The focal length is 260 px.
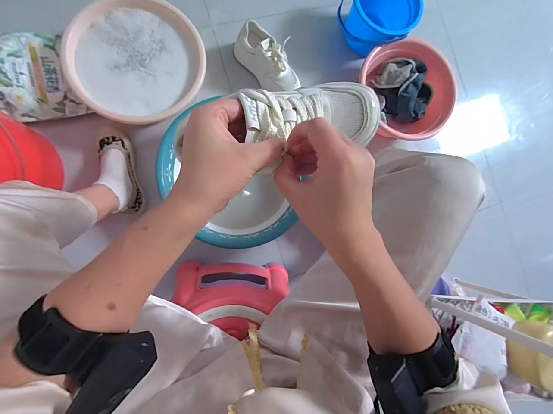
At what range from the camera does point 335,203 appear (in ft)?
0.698

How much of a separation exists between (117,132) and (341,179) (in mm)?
699

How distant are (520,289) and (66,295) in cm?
124.3

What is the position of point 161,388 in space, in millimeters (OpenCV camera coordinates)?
(-139, 221, 315)

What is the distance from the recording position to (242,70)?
0.804 m

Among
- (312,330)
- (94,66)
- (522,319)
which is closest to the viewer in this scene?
(312,330)

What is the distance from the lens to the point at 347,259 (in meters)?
0.230

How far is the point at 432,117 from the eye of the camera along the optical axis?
0.827 metres

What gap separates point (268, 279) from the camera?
610 millimetres

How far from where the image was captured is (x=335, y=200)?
0.212 metres

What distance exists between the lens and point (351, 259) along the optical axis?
22.9cm

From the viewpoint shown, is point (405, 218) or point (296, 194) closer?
point (296, 194)

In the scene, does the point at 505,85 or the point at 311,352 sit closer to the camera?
the point at 311,352

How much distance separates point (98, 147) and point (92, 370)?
63.7cm

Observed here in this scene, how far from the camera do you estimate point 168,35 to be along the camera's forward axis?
26.44 inches

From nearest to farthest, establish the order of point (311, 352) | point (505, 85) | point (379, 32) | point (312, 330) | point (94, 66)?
point (311, 352)
point (312, 330)
point (94, 66)
point (379, 32)
point (505, 85)

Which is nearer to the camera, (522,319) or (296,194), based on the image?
(296,194)

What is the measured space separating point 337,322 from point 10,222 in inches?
17.71

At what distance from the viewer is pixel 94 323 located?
0.198 metres

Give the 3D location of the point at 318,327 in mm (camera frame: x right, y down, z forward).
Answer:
(60, 172, 370)

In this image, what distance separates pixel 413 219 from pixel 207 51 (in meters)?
0.744

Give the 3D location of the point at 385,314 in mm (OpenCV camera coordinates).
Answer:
(103, 102, 246)

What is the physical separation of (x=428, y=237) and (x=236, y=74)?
731mm
